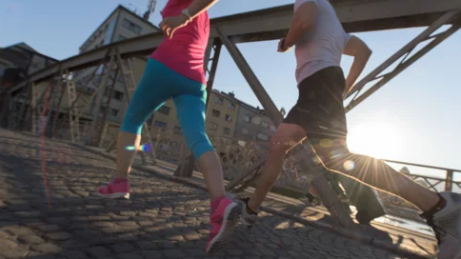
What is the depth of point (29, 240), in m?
1.463
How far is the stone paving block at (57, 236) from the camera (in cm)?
156.6
